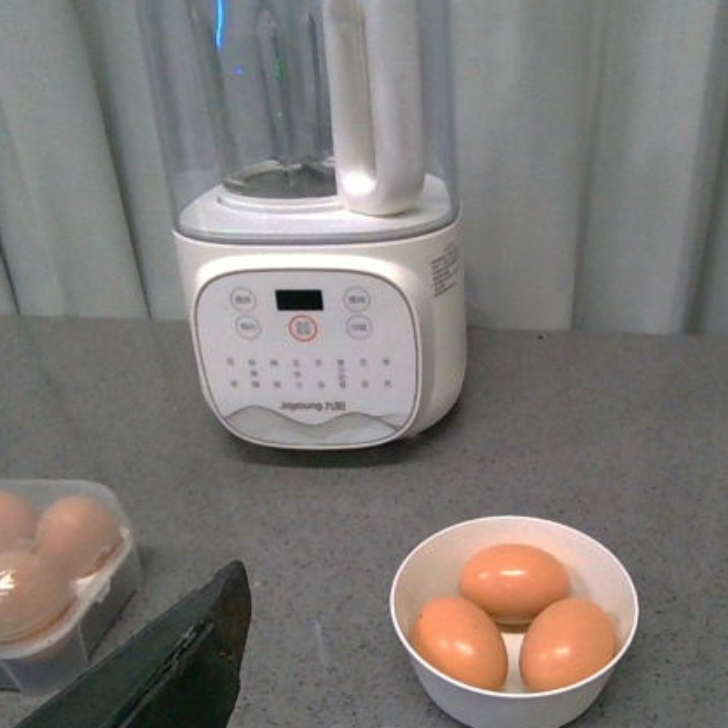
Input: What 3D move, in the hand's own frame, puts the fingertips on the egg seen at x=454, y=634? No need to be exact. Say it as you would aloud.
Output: One inch to the left / seven inches down / six inches forward
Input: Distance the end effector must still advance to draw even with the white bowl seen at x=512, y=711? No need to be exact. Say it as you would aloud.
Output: Five inches
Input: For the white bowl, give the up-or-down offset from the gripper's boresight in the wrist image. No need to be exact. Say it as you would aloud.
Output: Seven inches down
